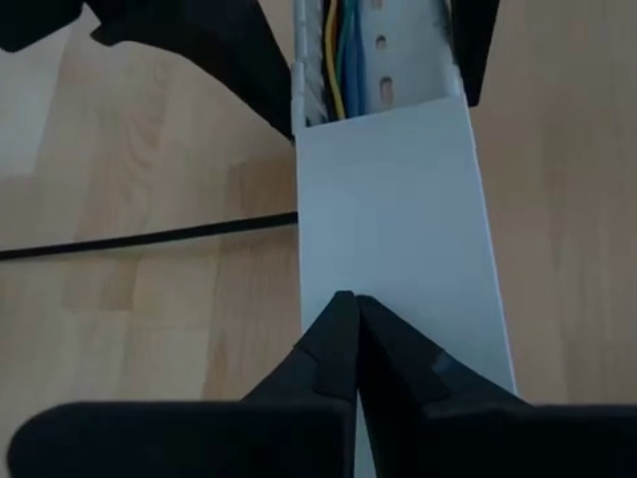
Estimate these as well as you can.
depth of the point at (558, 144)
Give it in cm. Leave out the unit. 15.0
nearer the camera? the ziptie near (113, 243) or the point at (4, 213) ziptie near (113, 243)
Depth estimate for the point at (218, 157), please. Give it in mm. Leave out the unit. 195
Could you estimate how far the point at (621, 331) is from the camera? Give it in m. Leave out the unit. 0.130
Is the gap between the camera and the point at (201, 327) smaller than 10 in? Yes.
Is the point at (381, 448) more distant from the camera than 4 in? No.
